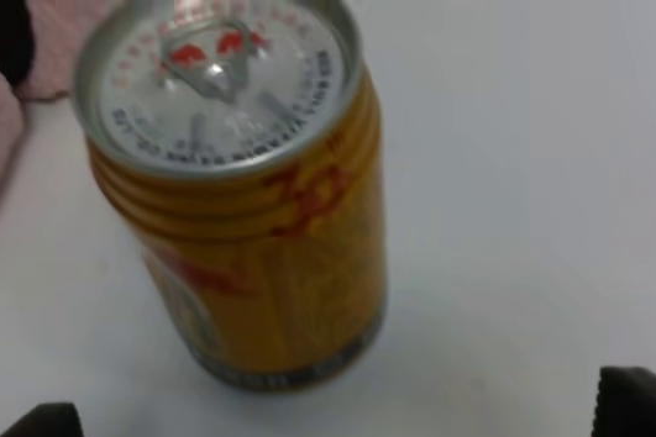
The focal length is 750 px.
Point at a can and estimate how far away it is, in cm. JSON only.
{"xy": [227, 114], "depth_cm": 14.5}
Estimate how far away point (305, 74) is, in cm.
14.8
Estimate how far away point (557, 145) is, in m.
0.243
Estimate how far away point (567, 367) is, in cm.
20.2
